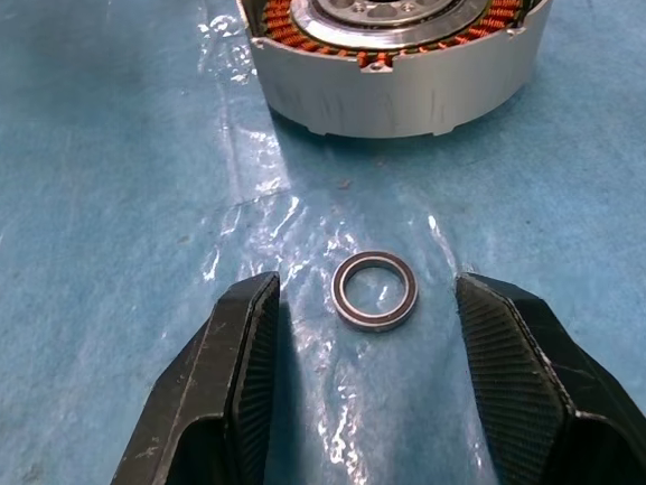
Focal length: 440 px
Prompt: Which one is more distant from the lens: the surface at (419, 381) or the surface at (427, 206)?
[1] the surface at (427, 206)
[2] the surface at (419, 381)
Response: 1

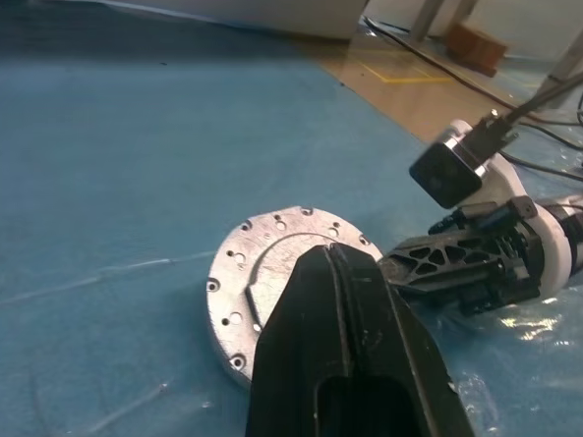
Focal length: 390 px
Prompt: Which one is more distant from the lens: the surface at (353, 312) or the surface at (85, 347)?
[1] the surface at (353, 312)
[2] the surface at (85, 347)
Response: 2

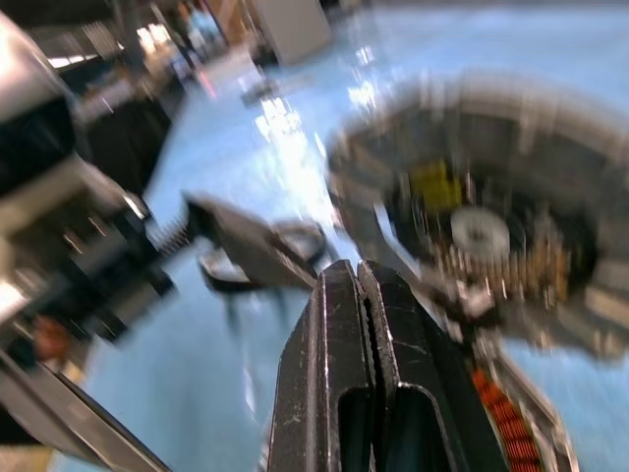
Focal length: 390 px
Prompt: Which one is more distant from the lens: the surface at (289, 163) or the surface at (230, 151)?
[1] the surface at (289, 163)
[2] the surface at (230, 151)
Response: 2

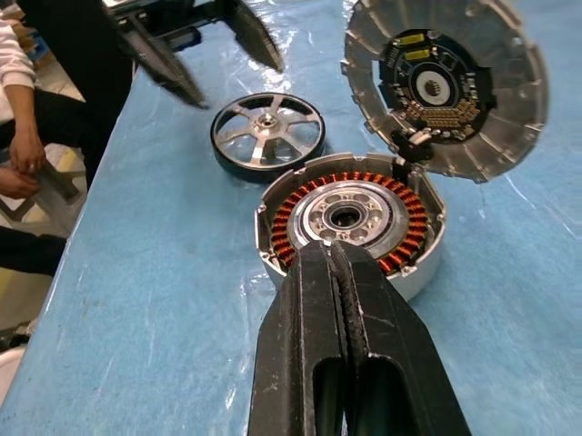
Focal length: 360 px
Prompt: Which one is more distant from the lens: the surface at (140, 91) or the surface at (392, 162)?
[1] the surface at (140, 91)
[2] the surface at (392, 162)
Response: 1

